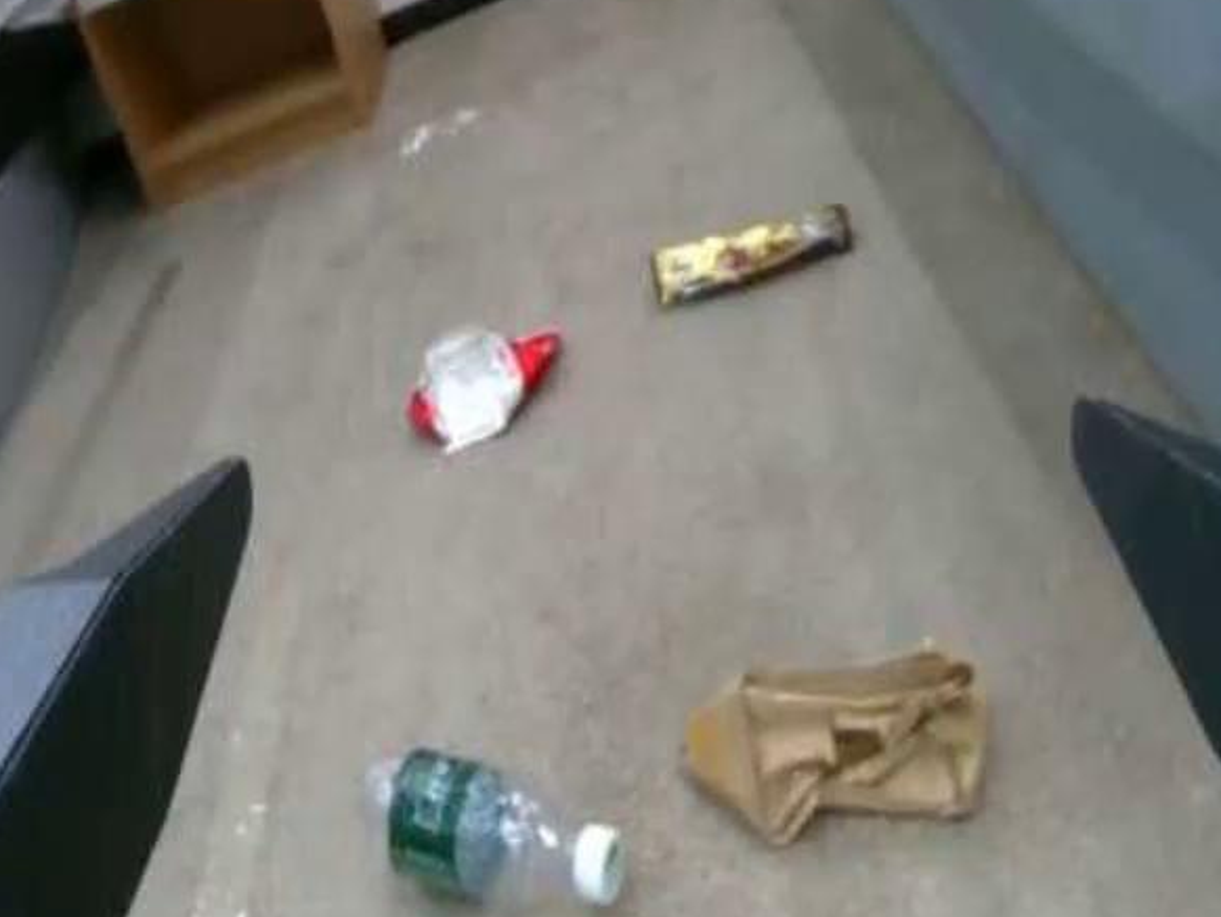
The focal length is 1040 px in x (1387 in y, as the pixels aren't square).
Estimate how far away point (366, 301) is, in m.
1.295
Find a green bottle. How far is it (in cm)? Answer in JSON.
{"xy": [479, 836], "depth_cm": 62.8}
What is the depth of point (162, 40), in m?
1.889
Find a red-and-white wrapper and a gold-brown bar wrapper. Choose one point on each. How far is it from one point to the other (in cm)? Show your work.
Red-and-white wrapper: at (479, 382), depth ≈ 101.7 cm
Gold-brown bar wrapper: at (752, 250), depth ≈ 105.2 cm
Difference in the image plane ≈ 29.0 cm
Depth difference = 105.2 - 101.7 = 3.5 cm
Total distance = √(difference in the image plane² + depth difference²) = √(29.0² + 3.5²) = 29.2 cm
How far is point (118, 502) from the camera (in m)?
1.144
